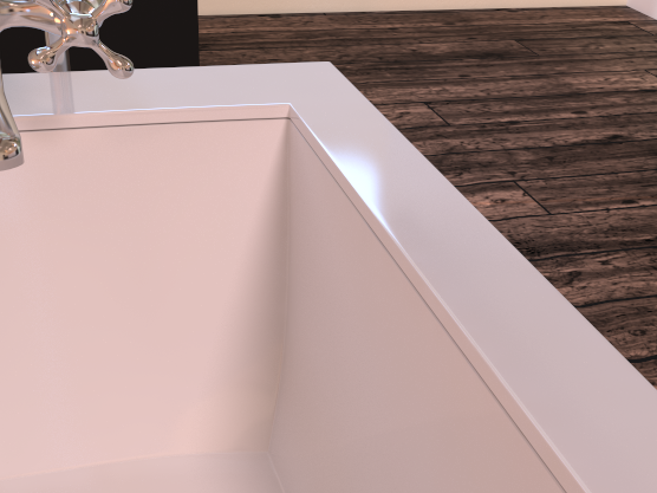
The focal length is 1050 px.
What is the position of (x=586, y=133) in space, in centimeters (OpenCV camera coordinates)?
(75, -33, 301)

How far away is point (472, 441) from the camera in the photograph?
70 cm

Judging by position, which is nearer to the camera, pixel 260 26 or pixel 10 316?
pixel 10 316

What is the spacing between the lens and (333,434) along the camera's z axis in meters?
1.01

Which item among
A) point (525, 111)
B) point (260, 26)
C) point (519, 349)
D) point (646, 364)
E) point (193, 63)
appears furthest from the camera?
point (260, 26)

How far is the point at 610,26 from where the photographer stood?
4.15 metres

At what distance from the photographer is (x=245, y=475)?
1134 millimetres

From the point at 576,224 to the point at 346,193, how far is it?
5.31 ft

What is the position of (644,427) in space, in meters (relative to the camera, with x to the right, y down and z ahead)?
(0.19, 0.11, 0.60)

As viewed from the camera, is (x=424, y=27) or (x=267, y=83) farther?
(x=424, y=27)

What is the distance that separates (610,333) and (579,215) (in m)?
0.55

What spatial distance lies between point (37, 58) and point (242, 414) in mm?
520

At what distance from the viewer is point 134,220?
3.58 feet

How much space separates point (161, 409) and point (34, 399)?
132 mm

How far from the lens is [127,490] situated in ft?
3.64

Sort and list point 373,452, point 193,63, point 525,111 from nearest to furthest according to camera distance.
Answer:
point 373,452, point 193,63, point 525,111

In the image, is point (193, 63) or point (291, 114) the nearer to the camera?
point (291, 114)

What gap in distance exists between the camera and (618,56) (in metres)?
3.76

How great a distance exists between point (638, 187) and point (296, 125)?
5.85 feet

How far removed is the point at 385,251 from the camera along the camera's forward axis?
2.74 feet

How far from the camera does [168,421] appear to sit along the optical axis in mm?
1157

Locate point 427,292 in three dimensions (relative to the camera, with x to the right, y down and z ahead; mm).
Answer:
(71, 33, 752)

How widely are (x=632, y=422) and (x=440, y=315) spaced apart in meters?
0.17
